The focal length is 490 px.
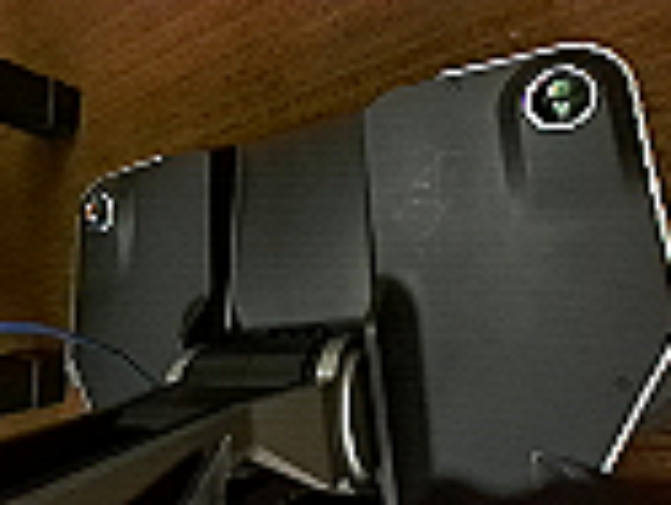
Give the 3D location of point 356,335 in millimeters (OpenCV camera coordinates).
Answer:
(18, 70, 412)

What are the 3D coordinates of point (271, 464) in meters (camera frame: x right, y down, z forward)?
(-0.042, 0.138, 0.313)

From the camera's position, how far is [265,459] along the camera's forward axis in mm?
309

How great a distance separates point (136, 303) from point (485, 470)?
16.75 inches

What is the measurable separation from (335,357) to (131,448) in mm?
193

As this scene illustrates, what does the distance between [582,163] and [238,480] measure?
367 millimetres

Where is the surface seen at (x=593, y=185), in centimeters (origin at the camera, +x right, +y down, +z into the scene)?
(20.8, -5.5, 40.4)

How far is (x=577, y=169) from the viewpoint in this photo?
409 millimetres

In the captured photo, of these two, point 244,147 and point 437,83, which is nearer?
point 437,83

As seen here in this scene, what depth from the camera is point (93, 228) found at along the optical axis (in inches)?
24.58

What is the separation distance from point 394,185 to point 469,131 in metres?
0.082

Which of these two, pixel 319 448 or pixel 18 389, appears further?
pixel 18 389

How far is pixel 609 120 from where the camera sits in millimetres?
403

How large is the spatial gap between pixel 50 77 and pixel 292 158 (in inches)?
24.46

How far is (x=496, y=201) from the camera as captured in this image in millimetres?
429

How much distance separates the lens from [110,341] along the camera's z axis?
0.592 m

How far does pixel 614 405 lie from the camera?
371 mm

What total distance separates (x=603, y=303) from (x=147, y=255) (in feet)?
1.593

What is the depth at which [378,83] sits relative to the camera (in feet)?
1.854

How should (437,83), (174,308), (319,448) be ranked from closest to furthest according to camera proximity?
(319,448)
(437,83)
(174,308)

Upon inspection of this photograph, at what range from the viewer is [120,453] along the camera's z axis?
197 mm

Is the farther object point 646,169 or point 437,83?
point 437,83

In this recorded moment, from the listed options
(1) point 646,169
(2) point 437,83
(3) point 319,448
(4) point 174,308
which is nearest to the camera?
(3) point 319,448
